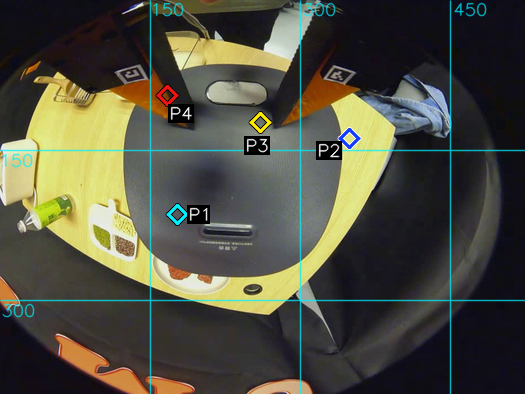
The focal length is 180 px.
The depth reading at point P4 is 8.7 centimetres.
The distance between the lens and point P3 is 14.3 centimetres.
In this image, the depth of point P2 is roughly 37.3 centimetres.
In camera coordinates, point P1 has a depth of 15.3 centimetres.
